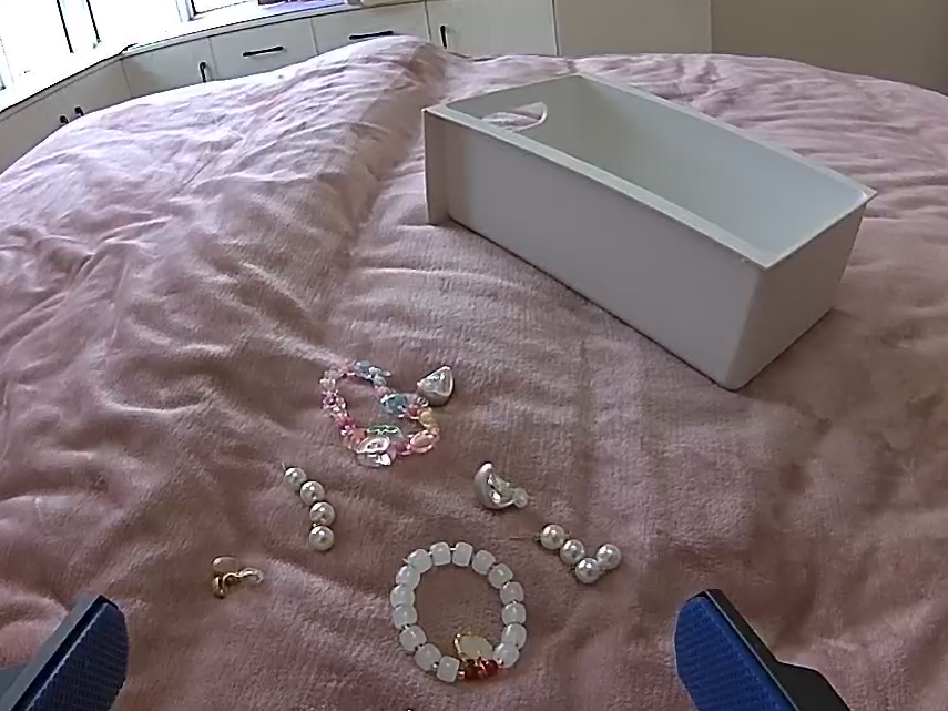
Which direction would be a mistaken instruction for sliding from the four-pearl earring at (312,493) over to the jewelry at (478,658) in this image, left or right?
Left
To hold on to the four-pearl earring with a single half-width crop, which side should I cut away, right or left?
Right
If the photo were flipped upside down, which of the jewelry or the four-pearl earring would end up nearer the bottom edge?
The four-pearl earring
